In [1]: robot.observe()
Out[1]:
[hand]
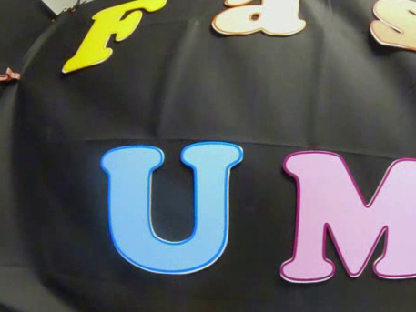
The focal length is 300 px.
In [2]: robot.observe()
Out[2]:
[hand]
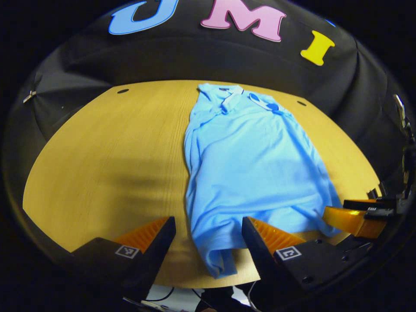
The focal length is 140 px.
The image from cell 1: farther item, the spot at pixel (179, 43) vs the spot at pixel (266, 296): spot at pixel (179, 43)
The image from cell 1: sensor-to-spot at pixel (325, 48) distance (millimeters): 629
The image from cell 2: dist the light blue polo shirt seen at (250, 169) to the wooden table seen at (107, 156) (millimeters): 241
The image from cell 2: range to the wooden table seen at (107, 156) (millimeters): 198
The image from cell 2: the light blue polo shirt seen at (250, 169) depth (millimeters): 206
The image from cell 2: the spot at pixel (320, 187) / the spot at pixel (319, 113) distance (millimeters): 561
